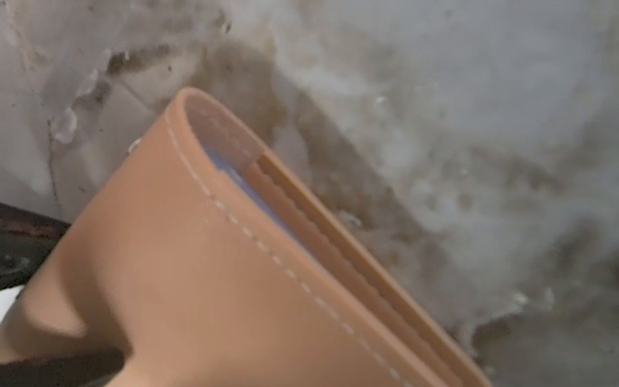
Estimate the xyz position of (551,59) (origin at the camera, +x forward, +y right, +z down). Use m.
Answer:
(0.086, 0.034, -0.019)

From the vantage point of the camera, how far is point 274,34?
9.0 cm

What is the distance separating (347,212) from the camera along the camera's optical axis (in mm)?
96

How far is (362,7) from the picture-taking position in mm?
87

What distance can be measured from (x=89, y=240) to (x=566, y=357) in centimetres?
8.6

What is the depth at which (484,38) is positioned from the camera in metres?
0.086

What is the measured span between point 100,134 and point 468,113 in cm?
7.2

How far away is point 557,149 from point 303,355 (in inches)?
1.94

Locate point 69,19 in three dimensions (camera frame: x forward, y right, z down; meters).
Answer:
(0.095, -0.052, -0.037)

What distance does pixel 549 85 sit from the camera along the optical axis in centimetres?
8.7

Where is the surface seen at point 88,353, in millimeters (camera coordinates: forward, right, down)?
(85, -43, 30)

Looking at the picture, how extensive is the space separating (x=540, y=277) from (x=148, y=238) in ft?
0.217

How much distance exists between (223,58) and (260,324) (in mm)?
48

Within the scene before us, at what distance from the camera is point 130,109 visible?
97 millimetres

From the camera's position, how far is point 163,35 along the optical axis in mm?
93

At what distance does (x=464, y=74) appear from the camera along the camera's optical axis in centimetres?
8.8

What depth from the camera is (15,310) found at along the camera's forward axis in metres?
0.096
